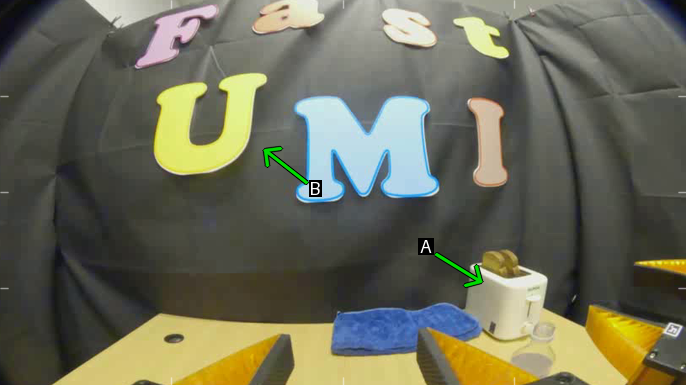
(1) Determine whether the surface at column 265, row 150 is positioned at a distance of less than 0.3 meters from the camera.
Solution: no
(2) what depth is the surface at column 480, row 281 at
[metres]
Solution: 0.584 meters
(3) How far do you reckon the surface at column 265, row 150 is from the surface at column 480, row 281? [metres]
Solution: 0.678 meters
